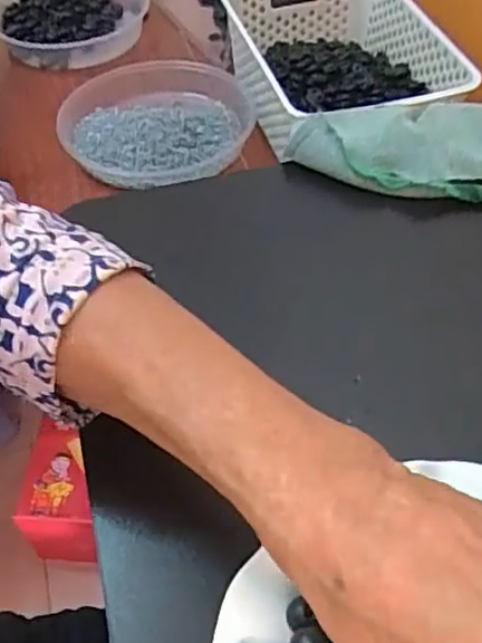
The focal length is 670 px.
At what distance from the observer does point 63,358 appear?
0.825 feet

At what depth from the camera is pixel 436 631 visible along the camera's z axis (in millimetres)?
171

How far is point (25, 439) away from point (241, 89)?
71.2cm

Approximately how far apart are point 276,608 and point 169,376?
98mm

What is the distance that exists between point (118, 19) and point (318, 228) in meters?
0.844

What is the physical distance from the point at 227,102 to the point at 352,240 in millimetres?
531

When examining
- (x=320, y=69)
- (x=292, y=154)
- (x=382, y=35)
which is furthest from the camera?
(x=382, y=35)

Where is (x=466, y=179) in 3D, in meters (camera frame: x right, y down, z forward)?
(0.140, -0.087, 0.435)

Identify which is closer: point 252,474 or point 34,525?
point 252,474

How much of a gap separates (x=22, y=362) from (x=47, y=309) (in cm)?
2.7

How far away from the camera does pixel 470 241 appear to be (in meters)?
0.461

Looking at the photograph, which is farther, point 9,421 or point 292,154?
point 9,421

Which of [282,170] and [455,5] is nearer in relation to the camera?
[282,170]

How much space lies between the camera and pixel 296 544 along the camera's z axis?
0.194 metres

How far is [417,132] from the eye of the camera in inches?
17.53

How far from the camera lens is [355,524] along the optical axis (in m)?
0.190

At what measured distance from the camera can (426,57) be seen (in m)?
0.824

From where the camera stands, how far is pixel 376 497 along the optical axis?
19.5cm

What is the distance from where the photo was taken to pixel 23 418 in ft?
3.953

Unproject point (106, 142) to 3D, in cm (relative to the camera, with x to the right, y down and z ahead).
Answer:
(-16.7, -21.8, 86.6)

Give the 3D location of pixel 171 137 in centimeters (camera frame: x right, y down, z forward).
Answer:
(-8.5, -21.9, 85.1)

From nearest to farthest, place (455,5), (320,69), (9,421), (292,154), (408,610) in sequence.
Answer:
(408,610), (292,154), (320,69), (455,5), (9,421)

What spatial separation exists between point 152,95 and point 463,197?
63.8cm
